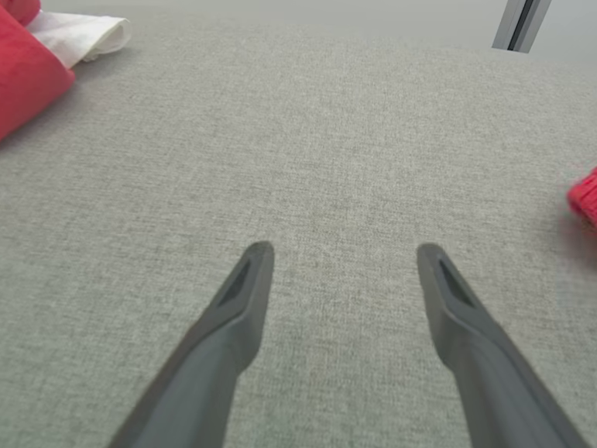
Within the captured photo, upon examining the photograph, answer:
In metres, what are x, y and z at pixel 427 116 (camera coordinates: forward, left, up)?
(0.232, -0.082, 0.069)

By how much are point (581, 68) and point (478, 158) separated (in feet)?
0.740

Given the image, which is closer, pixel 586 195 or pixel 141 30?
pixel 586 195

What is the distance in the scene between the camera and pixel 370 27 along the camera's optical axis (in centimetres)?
63.5

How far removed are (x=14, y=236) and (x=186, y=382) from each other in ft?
0.463

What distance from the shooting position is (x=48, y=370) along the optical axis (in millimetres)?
132

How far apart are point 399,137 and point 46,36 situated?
0.212 m

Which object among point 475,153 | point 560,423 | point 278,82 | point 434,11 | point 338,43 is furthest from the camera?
point 434,11

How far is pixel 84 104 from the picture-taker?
237 millimetres

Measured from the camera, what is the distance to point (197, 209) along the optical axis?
176 mm

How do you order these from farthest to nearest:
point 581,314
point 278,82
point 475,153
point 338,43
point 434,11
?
point 434,11, point 338,43, point 278,82, point 475,153, point 581,314

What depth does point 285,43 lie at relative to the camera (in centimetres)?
32.0

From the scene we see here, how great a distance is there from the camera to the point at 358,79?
270 mm

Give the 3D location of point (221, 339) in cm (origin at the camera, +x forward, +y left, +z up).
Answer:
(7.5, 1.4, -2.2)

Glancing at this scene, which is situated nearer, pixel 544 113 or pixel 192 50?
pixel 544 113

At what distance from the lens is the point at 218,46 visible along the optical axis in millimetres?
308

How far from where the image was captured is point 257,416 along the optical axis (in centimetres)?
12.0

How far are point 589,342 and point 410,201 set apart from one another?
0.308 feet

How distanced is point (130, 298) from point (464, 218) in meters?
0.143

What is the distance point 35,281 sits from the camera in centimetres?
15.4

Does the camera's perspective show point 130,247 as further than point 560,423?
Yes

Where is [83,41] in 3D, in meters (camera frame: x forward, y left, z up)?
(0.250, 0.130, 0.112)
